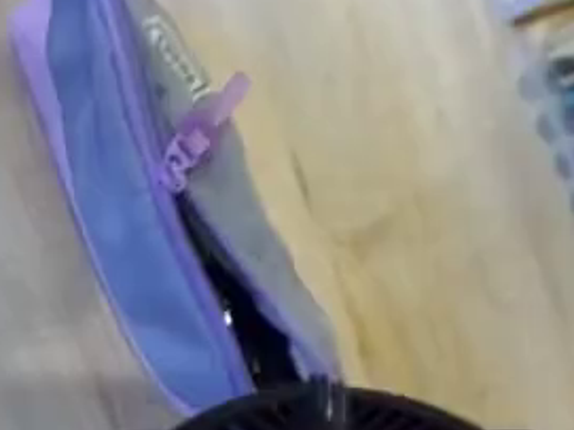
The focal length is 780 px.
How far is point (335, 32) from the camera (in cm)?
41.8
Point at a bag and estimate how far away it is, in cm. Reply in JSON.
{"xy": [219, 314], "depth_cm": 29.6}
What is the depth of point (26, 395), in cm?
35.9
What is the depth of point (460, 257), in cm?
44.7
